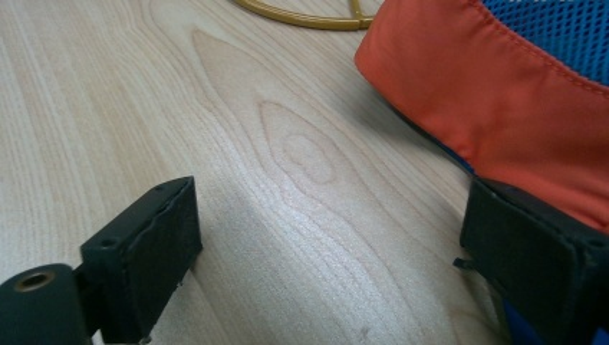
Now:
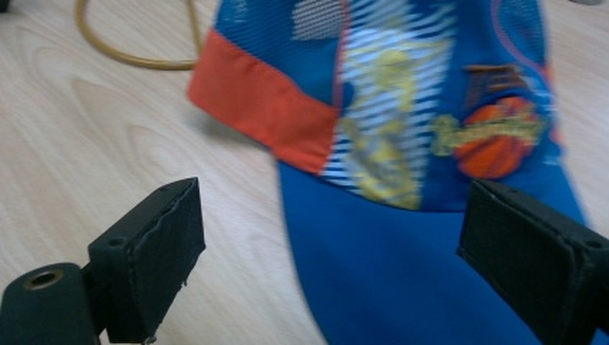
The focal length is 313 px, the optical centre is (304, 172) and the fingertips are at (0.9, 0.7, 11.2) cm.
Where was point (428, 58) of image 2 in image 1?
out of view
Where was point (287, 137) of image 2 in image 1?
[514, 151]
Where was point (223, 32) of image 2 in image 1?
out of view
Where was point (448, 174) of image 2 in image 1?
out of view
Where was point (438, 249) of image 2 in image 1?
out of view
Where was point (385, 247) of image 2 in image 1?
out of view
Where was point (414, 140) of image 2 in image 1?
out of view
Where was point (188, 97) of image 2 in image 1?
[356, 66]
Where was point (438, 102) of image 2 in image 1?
out of view
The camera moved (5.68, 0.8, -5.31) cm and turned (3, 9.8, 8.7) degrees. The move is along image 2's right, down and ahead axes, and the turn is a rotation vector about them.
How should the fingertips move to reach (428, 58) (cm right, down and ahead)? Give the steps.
Match in image 1: out of view, so can't triangulate
Depth by eye ~ 11.3 cm
Right of the camera = (x - centre x) * depth / focal length = (428 - 304) * 11.3 / 313 = 4.5 cm
Down from the camera = (y - centre y) * depth / focal length = (58 - 172) * 11.3 / 313 = -4.1 cm
Offset = (right, down, depth) - fingertips = (4.5, -4.1, 11.3) - (0.9, 0.7, 11.2) = (3.6, -4.8, 0.1) cm
Between the fingers? no
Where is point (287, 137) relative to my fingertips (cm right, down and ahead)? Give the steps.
Match in image 1: (514, 151)
Lens distortion: small
Without the rotation = (514, 151) rotated by (-3, -9.8, -8.7) degrees = (440, 144)
Disparity in x = 440 - 287 = 153 px
Pixels from centre = 440 - 304 = 136 px
Depth = (focal length * move right - pixels from centre * move ahead) / disparity = (313 * 5.68 - 136 * (-5.31)) / 153 = (1777.84 - (-722.16)) / 153 = 2500 / 153 = 16.3 cm
Right of the camera = (x - centre x) * depth / focal length = (287 - 304) * 16.3 / 313 = -0.9 cm
Down from the camera = (y - centre y) * depth / focal length = (137 - 172) * 16.3 / 313 = -1.8 cm
Offset = (right, down, depth) - fingertips = (-0.9, -1.8, 16.3) - (0.9, 0.7, 11.2) = (-1.8, -2.5, 5.1) cm
Between the fingers? no
